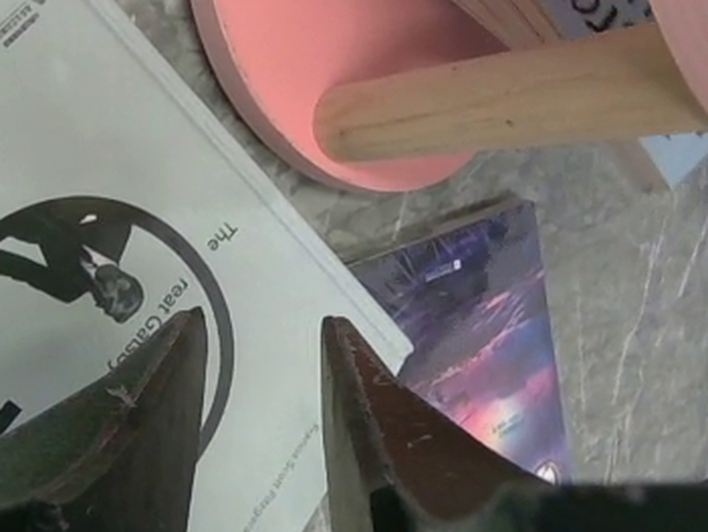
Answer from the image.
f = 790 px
- Between the point at (614,402) and the point at (55,383), how far is it in mm?
- 379 millimeters
- Between the point at (650,297) and the point at (358,476), how far is it in mm?
- 501 millimeters
- Between the point at (450,246) and the point at (245,1), how far is it in mm?
- 153 millimeters
- i need the depth for the point at (450,246)
(Unit: mm)
- 375 millimeters
- Compute the depth of the point at (358,476) in camera coordinates. (Unit: mm)
- 77 millimeters
- Is the point at (55,383) nearer to the point the photo was taken from than the point at (337,178)?
- yes
- Is the point at (614,402) farther from the camera than the point at (245,1), or is it the other way around?
- the point at (614,402)
- What distance separates the point at (650,297) from the camera in mm?
- 538 millimeters
